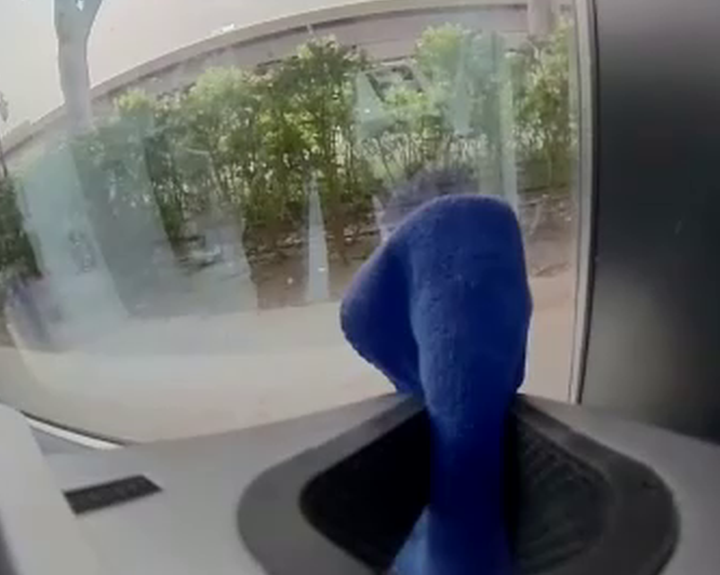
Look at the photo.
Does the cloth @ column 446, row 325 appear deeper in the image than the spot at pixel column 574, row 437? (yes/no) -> Yes
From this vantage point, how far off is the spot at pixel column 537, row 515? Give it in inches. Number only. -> 3.0
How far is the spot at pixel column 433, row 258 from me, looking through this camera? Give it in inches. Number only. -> 3.9
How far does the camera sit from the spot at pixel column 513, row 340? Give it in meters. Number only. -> 0.090
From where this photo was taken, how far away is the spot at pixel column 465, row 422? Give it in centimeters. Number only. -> 8.9
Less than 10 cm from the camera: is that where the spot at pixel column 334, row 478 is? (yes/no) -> Yes
